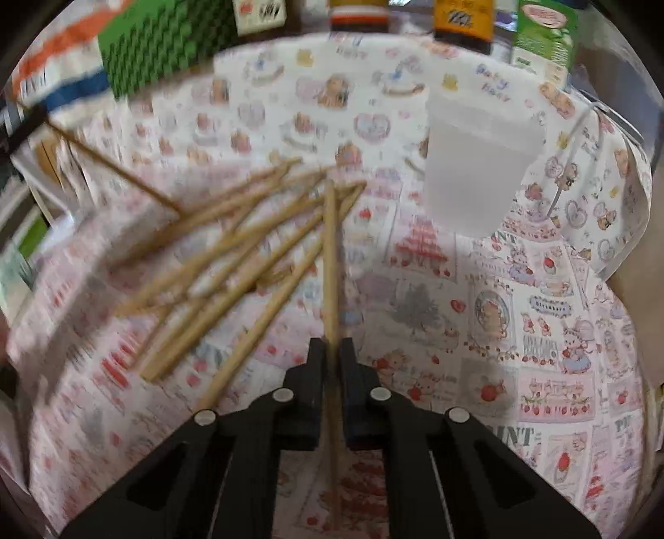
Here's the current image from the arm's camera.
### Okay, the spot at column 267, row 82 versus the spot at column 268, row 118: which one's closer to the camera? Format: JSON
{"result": "spot at column 267, row 82"}

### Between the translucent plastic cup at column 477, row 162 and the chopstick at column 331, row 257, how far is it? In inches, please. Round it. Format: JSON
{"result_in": 5}

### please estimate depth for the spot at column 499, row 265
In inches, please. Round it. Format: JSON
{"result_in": 7}

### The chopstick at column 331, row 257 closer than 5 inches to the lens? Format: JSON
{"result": false}

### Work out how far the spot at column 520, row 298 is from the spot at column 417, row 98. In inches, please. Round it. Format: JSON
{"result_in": 7}

